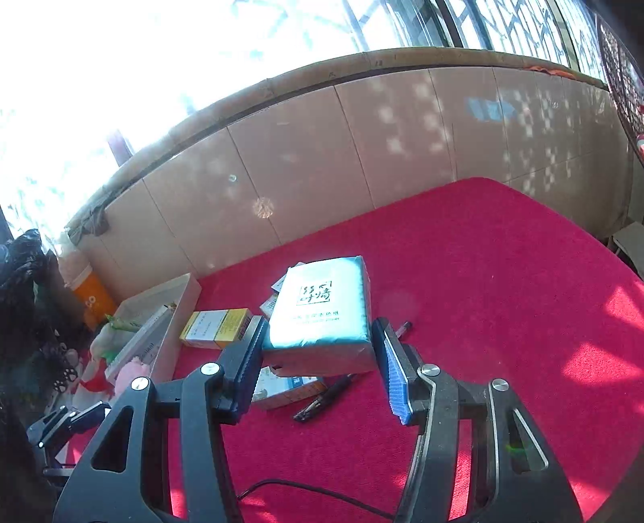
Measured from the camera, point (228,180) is 0.41 meters away.
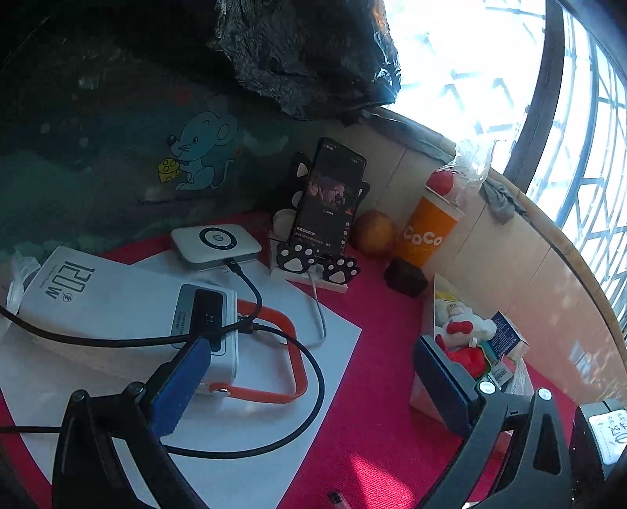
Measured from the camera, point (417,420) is 0.18 meters away.
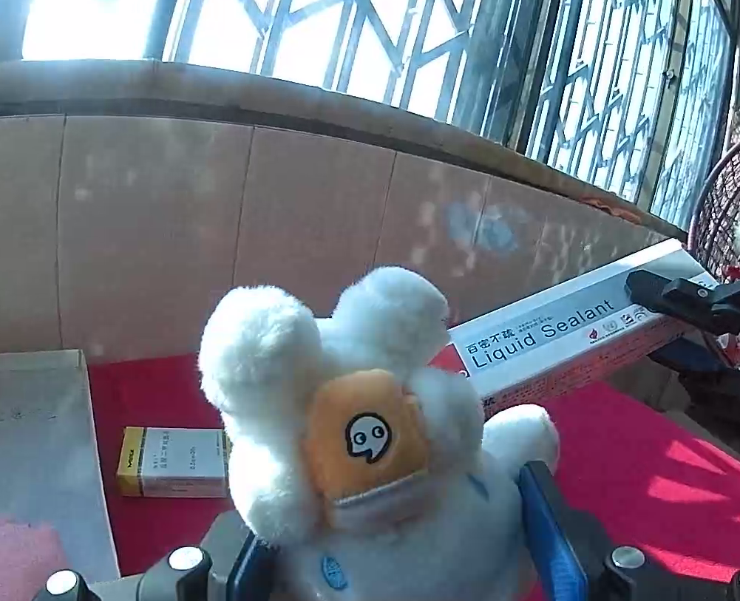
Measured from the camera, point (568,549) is 0.07 meters away.
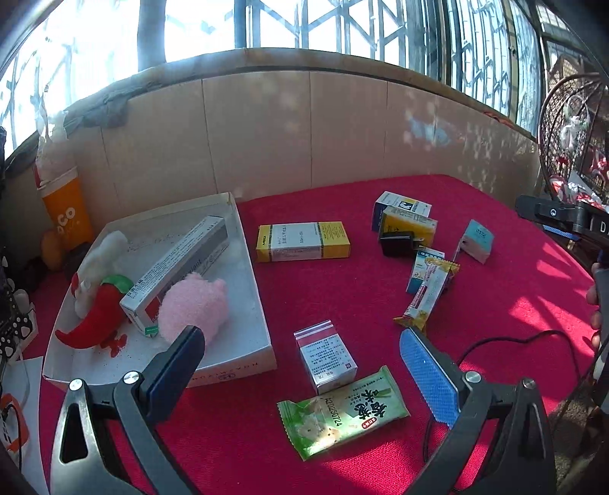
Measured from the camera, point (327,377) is 0.15 meters away.
